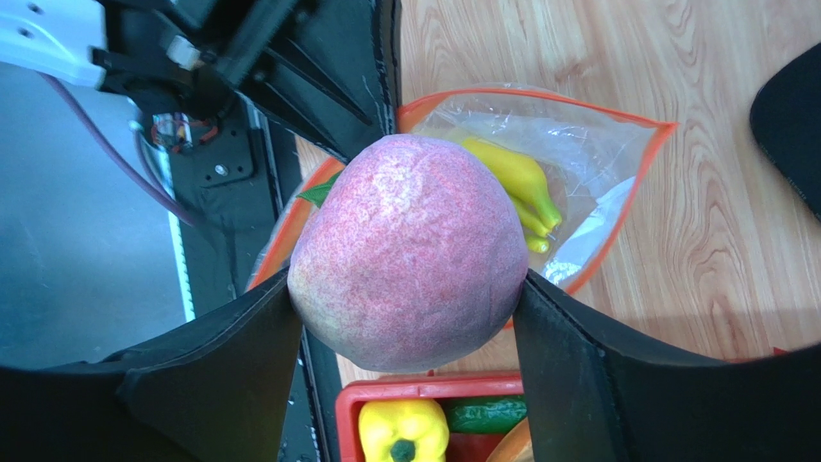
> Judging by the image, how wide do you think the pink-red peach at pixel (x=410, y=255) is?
6.4 centimetres
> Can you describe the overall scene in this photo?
A gripper with two dark fingers holds a round pinkish fruit above a wood-grain surface. Behind it lies a clear bag with orange edges and yellow items inside, and below is a red container with vegetables. Dark mechanical parts and a cable are on the left.
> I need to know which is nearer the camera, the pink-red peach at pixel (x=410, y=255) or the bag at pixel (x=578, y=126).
the pink-red peach
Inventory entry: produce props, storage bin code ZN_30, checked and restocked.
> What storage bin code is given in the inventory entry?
The storage bin code is ZN_30.
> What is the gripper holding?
A pinkish peach
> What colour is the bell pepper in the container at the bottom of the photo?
The bell pepper is yellow.
